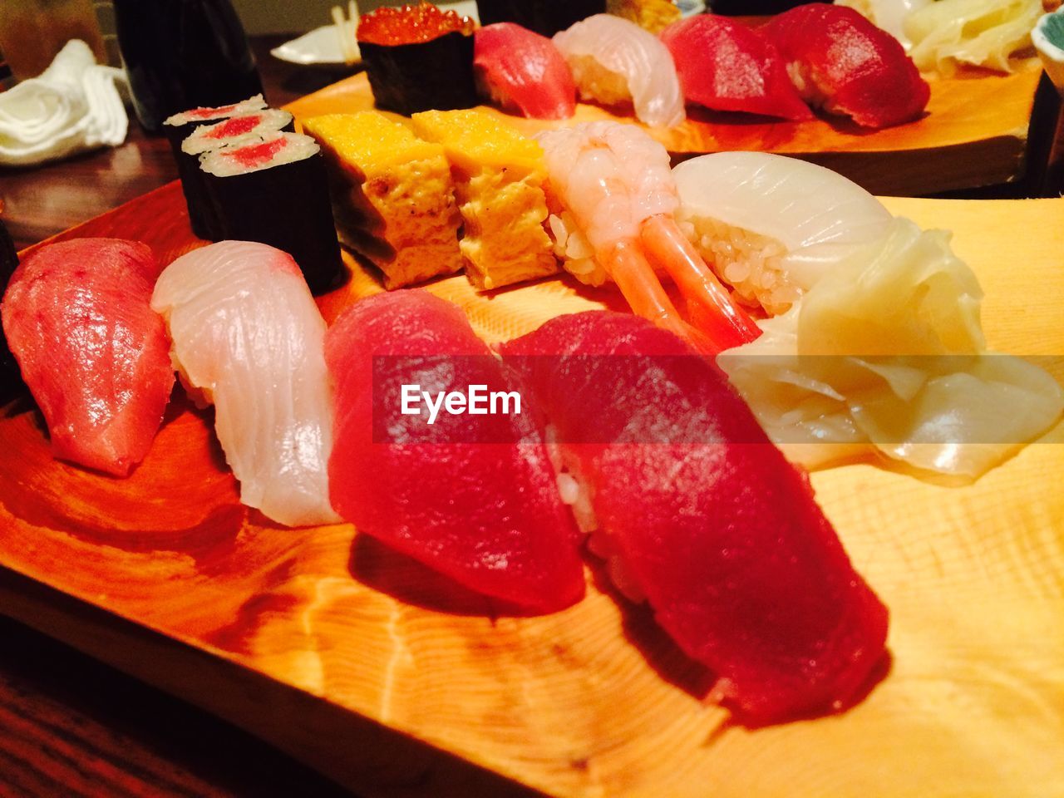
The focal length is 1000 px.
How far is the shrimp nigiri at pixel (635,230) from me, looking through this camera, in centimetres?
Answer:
About 21.9 cm.
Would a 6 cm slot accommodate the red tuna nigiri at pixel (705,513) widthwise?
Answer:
yep
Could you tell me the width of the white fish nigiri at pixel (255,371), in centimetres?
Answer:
2.5 cm
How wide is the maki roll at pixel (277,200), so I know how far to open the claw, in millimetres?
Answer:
I'd say 29 mm.
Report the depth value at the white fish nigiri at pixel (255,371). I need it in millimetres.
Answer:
I'd say 189 mm.
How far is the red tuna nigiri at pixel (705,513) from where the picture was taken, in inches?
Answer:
Estimated at 5.7 in.
